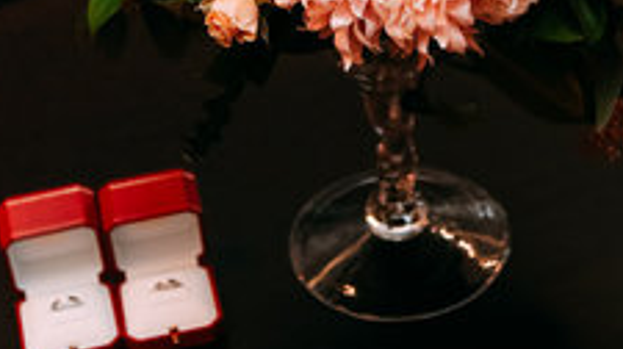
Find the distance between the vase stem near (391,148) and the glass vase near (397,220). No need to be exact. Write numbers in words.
six centimetres
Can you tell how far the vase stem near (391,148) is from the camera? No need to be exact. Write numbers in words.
one hundred twenty-two centimetres
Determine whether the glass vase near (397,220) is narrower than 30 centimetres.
yep
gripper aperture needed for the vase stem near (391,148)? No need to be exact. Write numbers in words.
two centimetres
